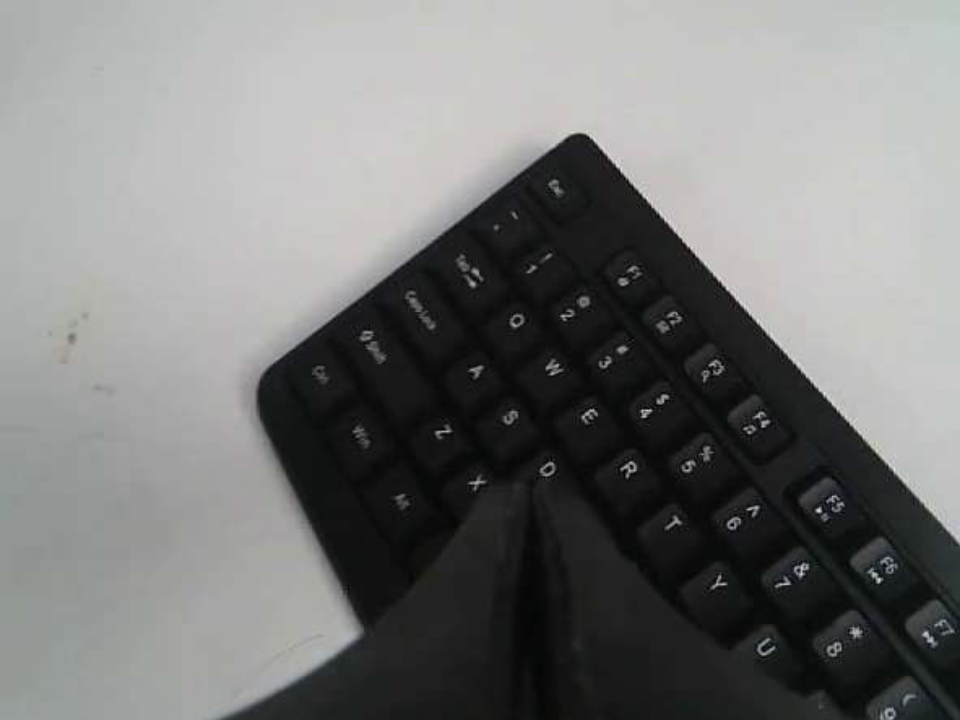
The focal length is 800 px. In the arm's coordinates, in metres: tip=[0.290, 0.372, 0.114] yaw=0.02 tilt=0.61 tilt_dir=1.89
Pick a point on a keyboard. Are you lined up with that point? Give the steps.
Keyboard: pixel (554, 342)
Where the gripper would land, going straight down: (599, 559)
Error right in the picture ≈ -0.011 m
Error up in the picture ≈ 0.063 m
Picture right, in the arm's axes = (cos(yaw), sin(yaw)) = (cos(0.02), sin(0.02)) = (1.000, 0.020)
Picture up, in the arm's axes = (-sin(yaw), cos(yaw)) = (-0.020, 1.000)
Move = error right * picture right + error up * picture up = -0.011 * (1.000, 0.020) + 0.063 * (-0.020, 1.000) = (-0.012, 0.063) m
Goal = tip + move = (0.290, 0.372) + (-0.012, 0.063) = (0.278, 0.435) m
Length of the move = sqrt((-0.012)^2 + 0.063^2) = 0.064 m
Lined up (within 0.02 m)? 0.064 >= 0.02, so no
